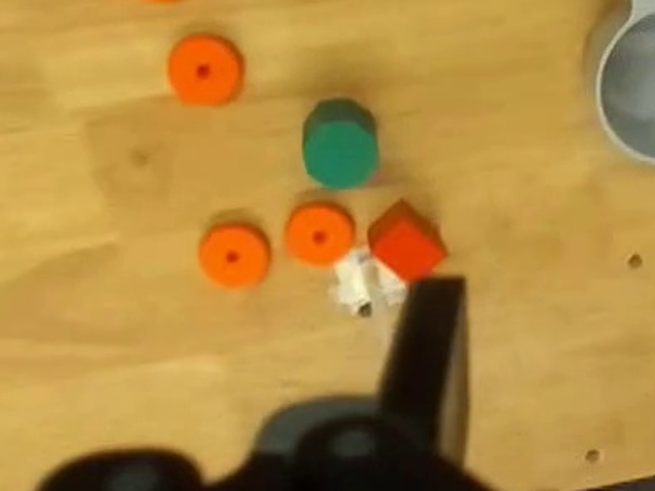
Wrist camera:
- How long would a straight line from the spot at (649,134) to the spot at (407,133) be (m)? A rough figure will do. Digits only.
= 0.13
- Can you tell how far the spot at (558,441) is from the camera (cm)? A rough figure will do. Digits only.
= 76
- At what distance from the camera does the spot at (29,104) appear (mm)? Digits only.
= 674
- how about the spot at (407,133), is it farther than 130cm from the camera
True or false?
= false
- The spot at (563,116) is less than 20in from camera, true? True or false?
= false
